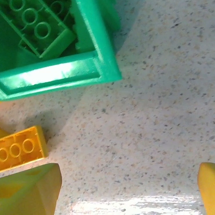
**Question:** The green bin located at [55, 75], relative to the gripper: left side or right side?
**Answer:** left

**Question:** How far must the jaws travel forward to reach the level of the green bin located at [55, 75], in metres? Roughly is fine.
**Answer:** 0.07 m

